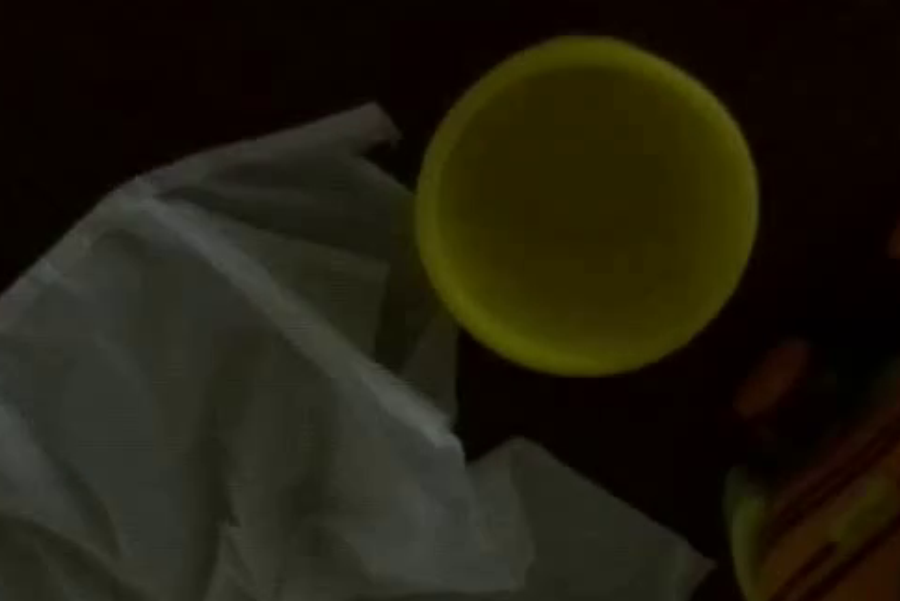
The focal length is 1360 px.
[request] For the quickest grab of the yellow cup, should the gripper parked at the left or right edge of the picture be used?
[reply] right
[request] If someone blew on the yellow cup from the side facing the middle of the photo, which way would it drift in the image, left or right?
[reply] right
